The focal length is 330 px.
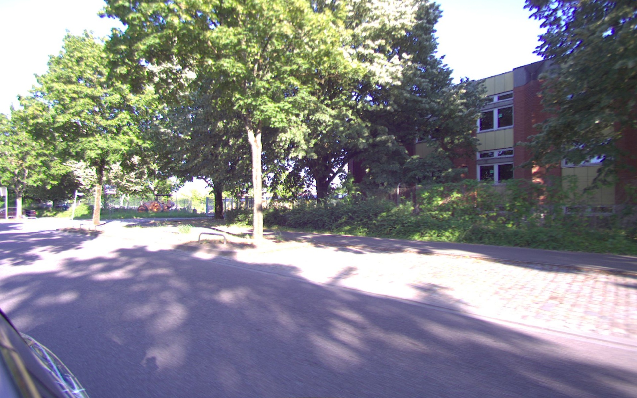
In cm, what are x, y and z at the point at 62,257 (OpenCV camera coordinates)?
(-734, 169, 967)

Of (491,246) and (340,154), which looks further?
(340,154)

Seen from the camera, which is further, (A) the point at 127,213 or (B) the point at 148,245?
(A) the point at 127,213

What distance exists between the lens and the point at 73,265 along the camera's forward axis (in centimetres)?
819

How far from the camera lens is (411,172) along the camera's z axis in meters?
18.7

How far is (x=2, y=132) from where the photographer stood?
1318 inches

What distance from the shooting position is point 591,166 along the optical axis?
18.2 metres

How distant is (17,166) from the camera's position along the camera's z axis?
118 ft

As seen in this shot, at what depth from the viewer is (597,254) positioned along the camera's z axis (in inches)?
348

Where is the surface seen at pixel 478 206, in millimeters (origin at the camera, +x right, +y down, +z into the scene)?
(6443, 325, 12887)

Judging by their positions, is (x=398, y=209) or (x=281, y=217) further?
(x=281, y=217)

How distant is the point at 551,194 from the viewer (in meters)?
11.3

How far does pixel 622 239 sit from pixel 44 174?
4492 centimetres

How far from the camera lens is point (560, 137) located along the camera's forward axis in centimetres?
1161

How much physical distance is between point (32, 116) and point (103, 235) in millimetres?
9324

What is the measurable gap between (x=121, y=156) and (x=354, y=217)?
49.0 ft

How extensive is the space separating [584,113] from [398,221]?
7.20 m

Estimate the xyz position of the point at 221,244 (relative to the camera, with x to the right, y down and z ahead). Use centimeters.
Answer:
(-293, 146, 1058)

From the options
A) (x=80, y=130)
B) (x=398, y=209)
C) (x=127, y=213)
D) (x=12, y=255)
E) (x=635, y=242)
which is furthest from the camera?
(x=127, y=213)

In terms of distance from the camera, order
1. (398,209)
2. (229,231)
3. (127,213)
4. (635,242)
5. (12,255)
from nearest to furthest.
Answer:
(635,242) → (12,255) → (398,209) → (229,231) → (127,213)

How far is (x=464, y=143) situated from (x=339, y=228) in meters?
10.4

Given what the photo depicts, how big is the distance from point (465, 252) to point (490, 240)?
2.53m

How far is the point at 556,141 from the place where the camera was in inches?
483
